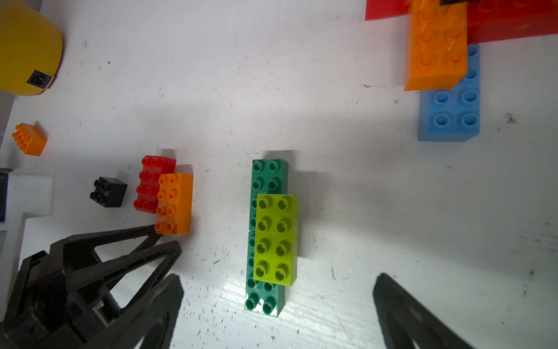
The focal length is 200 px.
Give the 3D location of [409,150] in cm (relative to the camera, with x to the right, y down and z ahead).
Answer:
(11.1, -1.7, 16.5)

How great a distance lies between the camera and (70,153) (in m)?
0.337

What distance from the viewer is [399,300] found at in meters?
0.076

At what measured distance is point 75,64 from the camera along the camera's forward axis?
37.1 cm

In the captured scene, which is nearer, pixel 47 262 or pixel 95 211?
pixel 47 262

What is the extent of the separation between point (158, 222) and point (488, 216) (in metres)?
0.298

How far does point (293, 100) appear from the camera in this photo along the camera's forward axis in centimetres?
20.7

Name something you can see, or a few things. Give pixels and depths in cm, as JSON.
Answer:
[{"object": "lime brick", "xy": [275, 239], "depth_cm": 15.4}]

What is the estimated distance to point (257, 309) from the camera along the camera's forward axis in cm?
17.2

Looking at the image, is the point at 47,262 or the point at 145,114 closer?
the point at 47,262

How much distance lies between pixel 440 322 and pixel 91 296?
209 mm

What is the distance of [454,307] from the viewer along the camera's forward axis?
142mm

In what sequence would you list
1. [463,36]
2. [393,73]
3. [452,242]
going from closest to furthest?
[463,36], [452,242], [393,73]

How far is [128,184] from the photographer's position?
276 mm

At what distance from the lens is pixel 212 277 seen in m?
0.211

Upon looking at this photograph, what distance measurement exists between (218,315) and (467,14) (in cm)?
31.0

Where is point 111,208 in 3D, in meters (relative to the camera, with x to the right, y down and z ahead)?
(-0.239, 0.049, 0.281)

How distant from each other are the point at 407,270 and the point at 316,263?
71 millimetres
